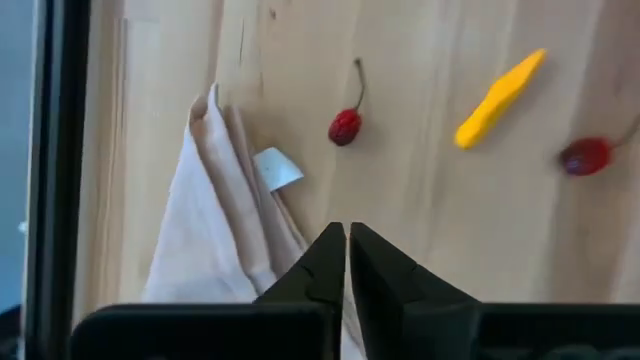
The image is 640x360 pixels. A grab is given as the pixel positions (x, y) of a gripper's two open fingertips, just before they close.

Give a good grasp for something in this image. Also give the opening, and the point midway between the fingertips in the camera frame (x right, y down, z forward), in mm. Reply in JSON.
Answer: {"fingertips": [[322, 107], [370, 147]], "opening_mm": 39, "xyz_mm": [15, -35, 204]}

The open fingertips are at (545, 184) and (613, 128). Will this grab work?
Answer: Yes

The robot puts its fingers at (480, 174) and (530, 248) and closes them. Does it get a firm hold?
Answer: No

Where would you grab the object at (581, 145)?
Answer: [[556, 131], [601, 182]]

